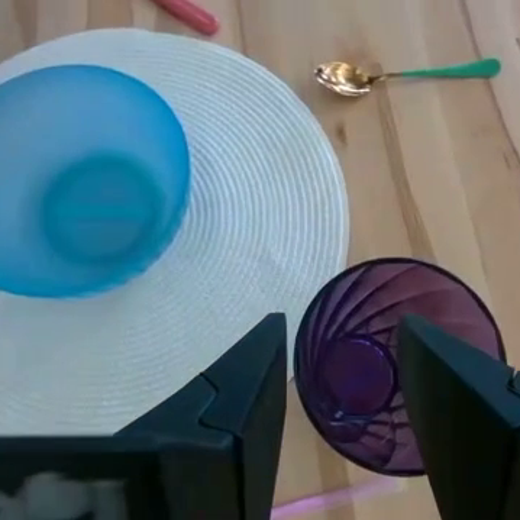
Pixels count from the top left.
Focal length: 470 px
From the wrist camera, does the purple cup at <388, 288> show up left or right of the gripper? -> Right
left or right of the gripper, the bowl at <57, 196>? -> Left
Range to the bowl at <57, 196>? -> About 14.8 inches
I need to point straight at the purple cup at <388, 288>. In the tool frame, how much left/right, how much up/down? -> 1.0 inches to the right / 1.3 inches down
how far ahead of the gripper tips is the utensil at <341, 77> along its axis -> About 13.4 inches
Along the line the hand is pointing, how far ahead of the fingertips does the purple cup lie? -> About 3.9 inches
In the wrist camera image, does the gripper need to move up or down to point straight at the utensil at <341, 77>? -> Up
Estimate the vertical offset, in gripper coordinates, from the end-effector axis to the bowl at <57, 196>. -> 1.2 inches down
